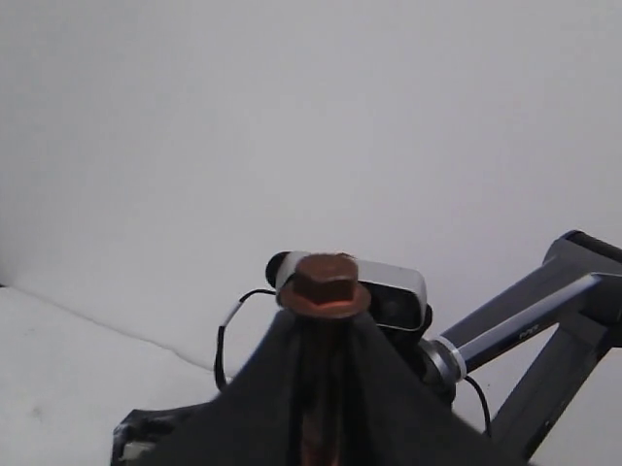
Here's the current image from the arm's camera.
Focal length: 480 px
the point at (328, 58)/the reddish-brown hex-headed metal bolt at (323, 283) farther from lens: The point at (328, 58)
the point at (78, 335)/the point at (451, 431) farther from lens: The point at (78, 335)
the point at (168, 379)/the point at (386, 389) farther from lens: The point at (168, 379)
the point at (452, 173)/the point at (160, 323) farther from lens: The point at (160, 323)
